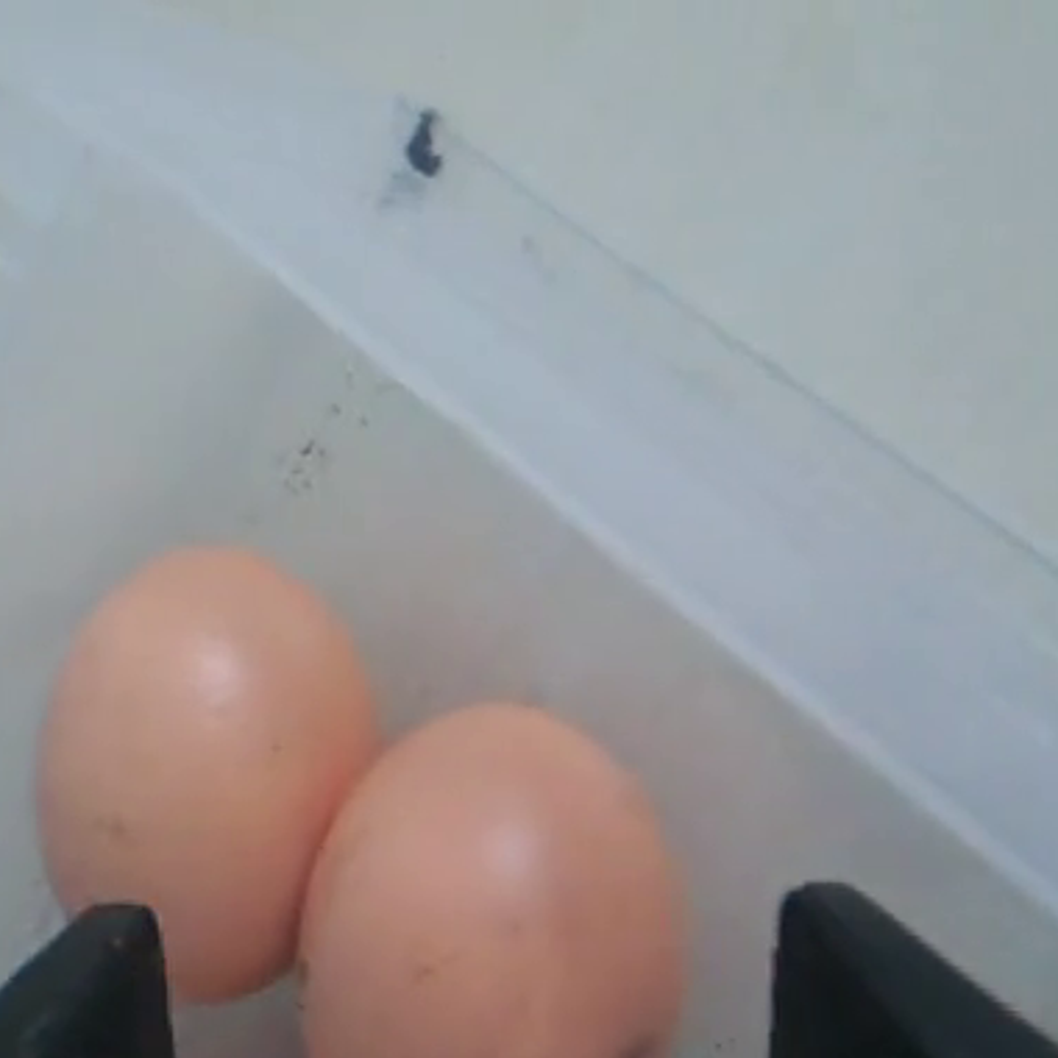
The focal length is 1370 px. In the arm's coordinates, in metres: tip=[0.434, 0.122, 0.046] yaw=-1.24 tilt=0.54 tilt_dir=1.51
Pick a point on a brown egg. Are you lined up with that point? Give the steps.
Brown egg: pixel (494, 953)
Spot straight below the gripper: (515, 959)
Error right in the picture ≈ -0.002 m
Error up in the picture ≈ 0.000 m
Picture right, in the arm's axes = (cos(yaw), sin(yaw)) = (cos(-1.24), sin(-1.24)) = (0.325, -0.946)
Picture up, in the arm's axes = (-sin(yaw), cos(yaw)) = (0.946, 0.325)
Move = error right * picture right + error up * picture up = -0.002 * (0.325, -0.946) + 0.000 * (0.946, 0.325) = (-0.001, 0.002) m
Target = tip + move = (0.434, 0.122) + (-0.001, 0.002) = (0.433, 0.124) m
Distance to move = sqrt((-0.001)^2 + 0.002^2) = 0.002 m
Lined up (within 0.02 m)? 0.002 < 0.02, so yes
